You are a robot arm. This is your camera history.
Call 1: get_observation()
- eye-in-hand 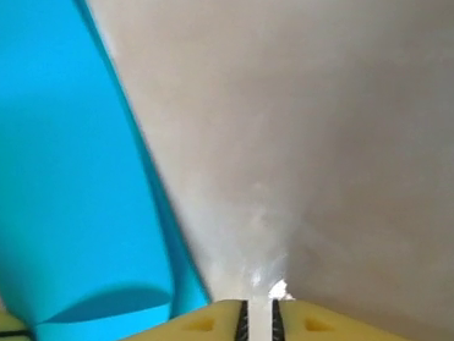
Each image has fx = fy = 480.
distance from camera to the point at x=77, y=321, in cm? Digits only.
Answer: 15.0
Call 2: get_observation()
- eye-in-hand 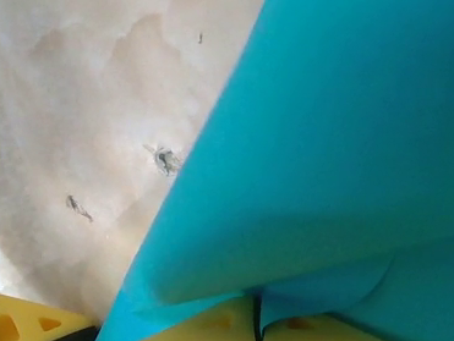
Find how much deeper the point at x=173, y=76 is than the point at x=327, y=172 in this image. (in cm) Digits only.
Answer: 2.4
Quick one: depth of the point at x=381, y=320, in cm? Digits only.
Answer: 7.5
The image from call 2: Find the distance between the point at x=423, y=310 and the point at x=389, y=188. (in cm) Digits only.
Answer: 2.0
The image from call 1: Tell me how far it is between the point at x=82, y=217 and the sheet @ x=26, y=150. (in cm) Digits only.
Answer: 2.8
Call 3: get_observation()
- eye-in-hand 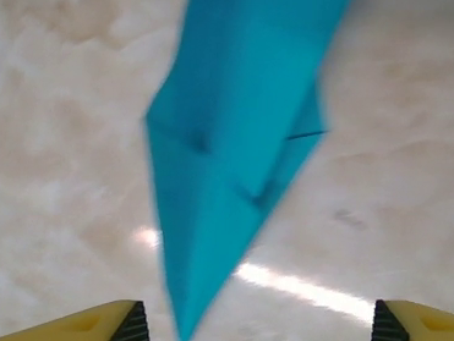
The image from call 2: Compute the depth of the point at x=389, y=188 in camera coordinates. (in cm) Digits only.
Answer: 6.4
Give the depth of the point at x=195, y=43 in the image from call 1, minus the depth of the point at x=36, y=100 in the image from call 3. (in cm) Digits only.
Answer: -17.3
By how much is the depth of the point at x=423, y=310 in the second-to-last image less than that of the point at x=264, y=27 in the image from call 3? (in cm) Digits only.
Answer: 13.7
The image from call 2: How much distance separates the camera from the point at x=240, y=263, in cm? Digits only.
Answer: 8.7
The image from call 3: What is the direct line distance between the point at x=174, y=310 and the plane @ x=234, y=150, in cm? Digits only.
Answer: 9.1
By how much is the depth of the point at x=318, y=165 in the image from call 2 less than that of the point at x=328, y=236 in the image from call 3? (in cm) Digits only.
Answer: 15.0
